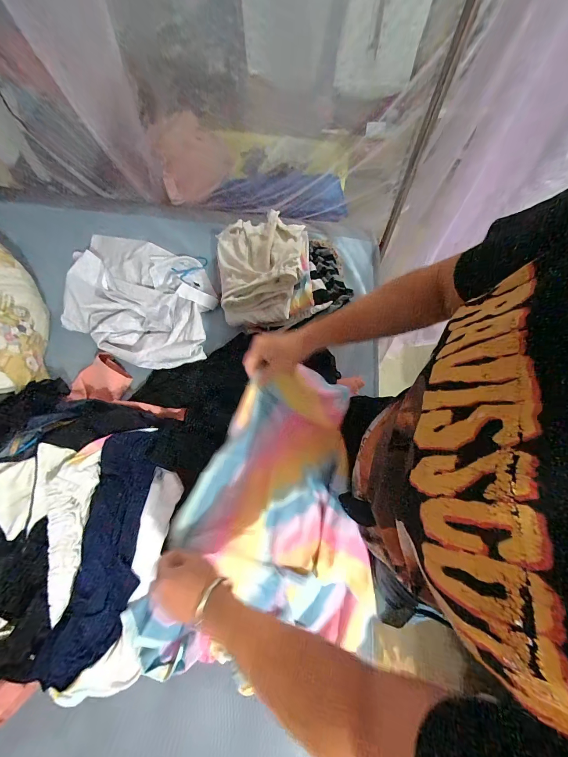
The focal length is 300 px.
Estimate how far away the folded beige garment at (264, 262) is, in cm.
75.4
